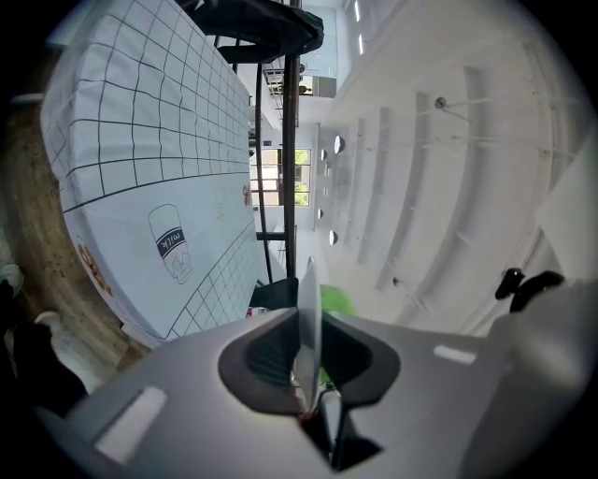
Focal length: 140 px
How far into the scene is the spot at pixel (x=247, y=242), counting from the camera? ~78.9 centimetres.
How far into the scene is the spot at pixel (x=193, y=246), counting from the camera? ~34.5 centimetres.
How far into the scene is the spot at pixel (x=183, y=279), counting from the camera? ~29.5 centimetres.
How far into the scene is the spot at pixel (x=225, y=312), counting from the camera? ~49.9 centimetres.
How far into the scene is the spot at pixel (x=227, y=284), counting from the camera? ~53.7 centimetres.
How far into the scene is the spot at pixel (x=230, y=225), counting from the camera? ~57.9 centimetres.
